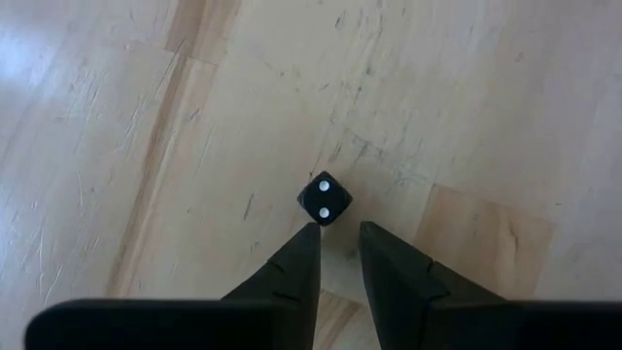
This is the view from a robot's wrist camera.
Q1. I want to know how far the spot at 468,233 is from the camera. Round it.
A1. 11 centimetres

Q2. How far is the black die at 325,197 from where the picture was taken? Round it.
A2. 10 centimetres

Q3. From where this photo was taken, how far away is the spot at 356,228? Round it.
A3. 11 centimetres

